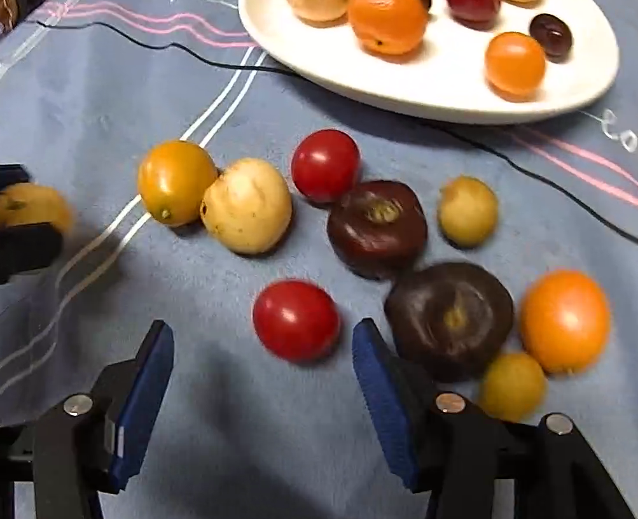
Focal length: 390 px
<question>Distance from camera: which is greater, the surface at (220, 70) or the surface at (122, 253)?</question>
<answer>It's the surface at (220, 70).</answer>
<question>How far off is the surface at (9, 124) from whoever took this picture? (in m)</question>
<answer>About 0.239 metres from the camera.</answer>
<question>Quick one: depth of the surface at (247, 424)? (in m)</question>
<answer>About 0.139 metres from the camera.</answer>
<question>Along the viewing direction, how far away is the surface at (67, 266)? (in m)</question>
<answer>0.172 metres from the camera.</answer>
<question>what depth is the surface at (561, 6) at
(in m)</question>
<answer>0.203 metres.</answer>
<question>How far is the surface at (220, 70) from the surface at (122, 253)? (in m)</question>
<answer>I get 0.135 metres.</answer>
